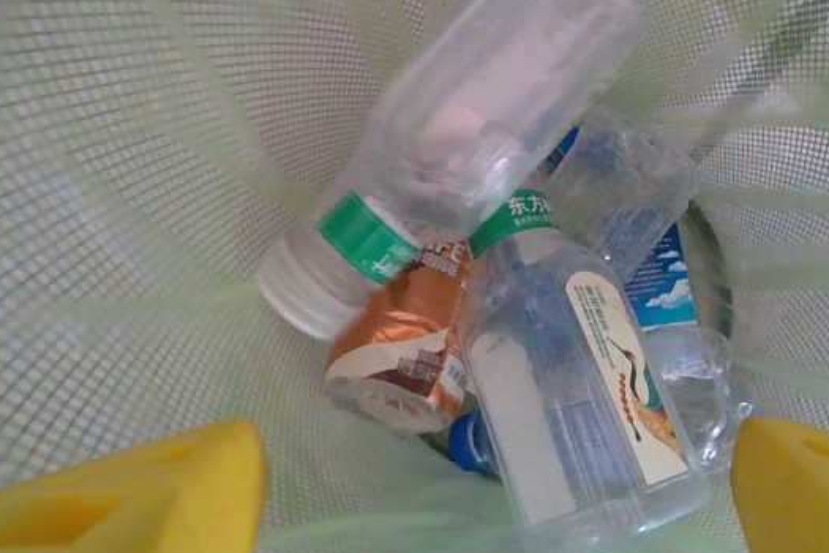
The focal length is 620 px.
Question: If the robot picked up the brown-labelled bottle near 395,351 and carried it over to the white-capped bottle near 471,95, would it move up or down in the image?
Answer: up

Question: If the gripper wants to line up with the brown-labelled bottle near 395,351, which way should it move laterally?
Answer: left

